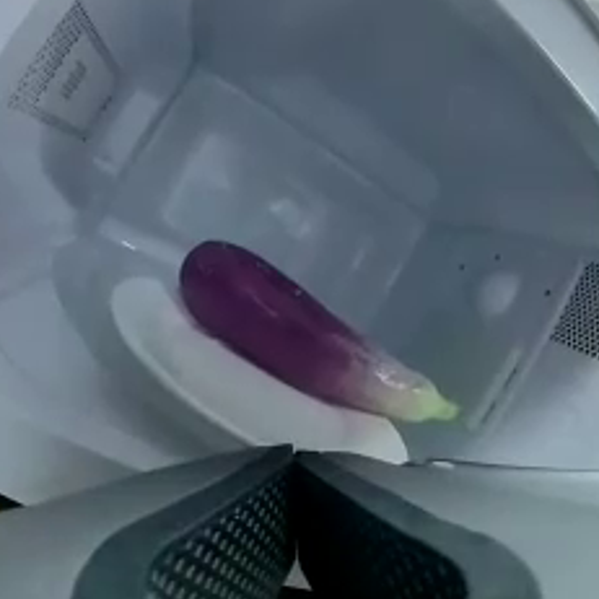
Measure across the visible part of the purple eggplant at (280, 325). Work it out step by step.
Real span ~ 14.5 cm
Opposite edges: (185, 262), (420, 419)
Span in the image = sqrt((420 - 185)**2 + (419 - 262)**2) = 283 px
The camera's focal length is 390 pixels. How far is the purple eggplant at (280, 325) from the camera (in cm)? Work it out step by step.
Distance from the camera = focal length * real span / span in the image = 390 * 14.5 / 283 = 20.0 cm
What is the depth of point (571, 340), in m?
0.198
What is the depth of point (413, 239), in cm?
38.5
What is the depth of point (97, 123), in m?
0.256
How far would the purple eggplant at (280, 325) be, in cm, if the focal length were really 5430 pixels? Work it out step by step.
Distance from the camera = focal length * real span / span in the image = 5430 * 14.5 / 283 = 278.2 cm
